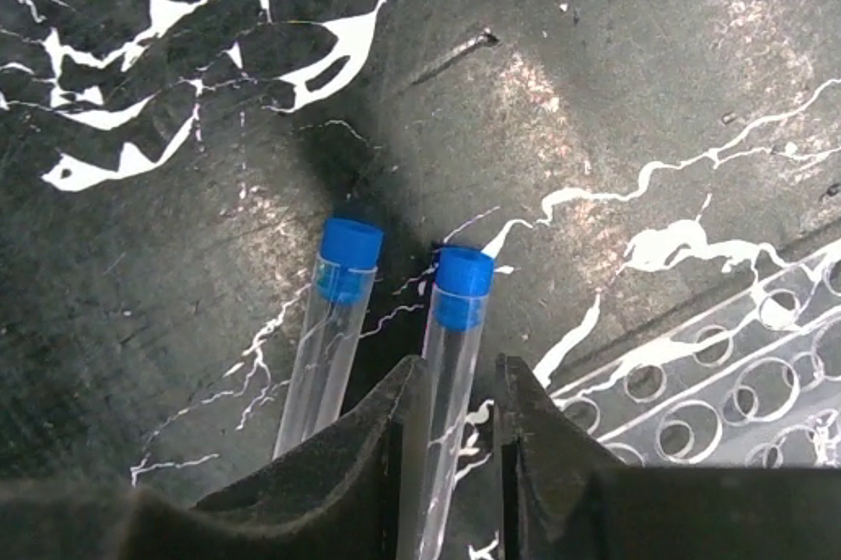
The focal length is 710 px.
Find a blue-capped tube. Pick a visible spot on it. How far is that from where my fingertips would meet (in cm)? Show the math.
Where the fingertips would meet: pixel (457, 371), depth ≈ 14.9 cm
Blue-capped tube: pixel (352, 240), depth ≈ 15.1 cm
Ahead = object depth - fingertip depth = 15.1 - 14.9 = 0.2 cm
Right of the fingertips ≈ -2.2 cm
Down from the fingertips ≈ -2.8 cm
Straight-line distance = √(ahead² + right² + down²) = √(0.2² + (-2.2)² + (-2.8)²) = 3.6 cm
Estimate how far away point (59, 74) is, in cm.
14.4
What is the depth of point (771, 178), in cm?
17.2
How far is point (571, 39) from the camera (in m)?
0.16
